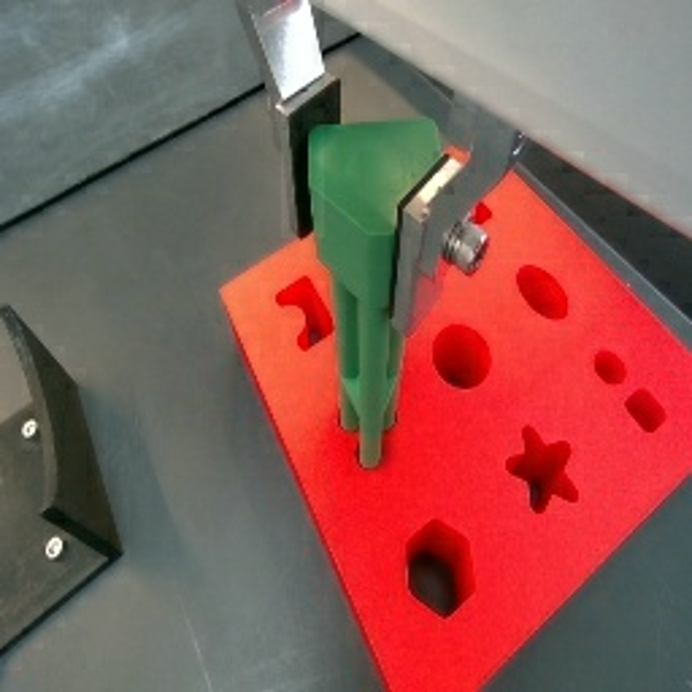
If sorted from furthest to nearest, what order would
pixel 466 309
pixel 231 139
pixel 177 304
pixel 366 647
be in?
pixel 231 139, pixel 177 304, pixel 466 309, pixel 366 647

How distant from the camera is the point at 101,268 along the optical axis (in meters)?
0.368

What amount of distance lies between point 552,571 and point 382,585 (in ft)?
0.272

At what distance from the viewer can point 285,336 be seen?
0.269 m

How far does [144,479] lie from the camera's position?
0.937 feet

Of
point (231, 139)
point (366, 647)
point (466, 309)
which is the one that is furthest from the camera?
point (231, 139)

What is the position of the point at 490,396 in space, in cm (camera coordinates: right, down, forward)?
(8.9, 2.2, 24.5)

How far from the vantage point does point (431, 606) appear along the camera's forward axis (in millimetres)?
242

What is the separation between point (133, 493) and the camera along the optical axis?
282 mm

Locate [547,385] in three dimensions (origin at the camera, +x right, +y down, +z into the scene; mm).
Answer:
(123, 17, 246)

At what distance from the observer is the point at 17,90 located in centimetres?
39.4

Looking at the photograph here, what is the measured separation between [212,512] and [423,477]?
5.48 inches

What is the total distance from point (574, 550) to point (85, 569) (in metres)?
0.276

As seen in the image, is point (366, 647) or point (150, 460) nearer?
point (366, 647)

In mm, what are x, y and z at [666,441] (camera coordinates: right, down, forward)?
(179, 39, 228)

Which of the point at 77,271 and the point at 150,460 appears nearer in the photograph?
the point at 150,460

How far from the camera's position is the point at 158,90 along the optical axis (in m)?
0.433

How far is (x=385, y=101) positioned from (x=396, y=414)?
0.308 metres

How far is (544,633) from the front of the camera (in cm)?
23.6

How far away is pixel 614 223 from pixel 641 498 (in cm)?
19.8

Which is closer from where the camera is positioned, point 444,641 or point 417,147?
point 417,147

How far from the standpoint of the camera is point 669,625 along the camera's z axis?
0.235 meters

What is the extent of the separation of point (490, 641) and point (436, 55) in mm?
189
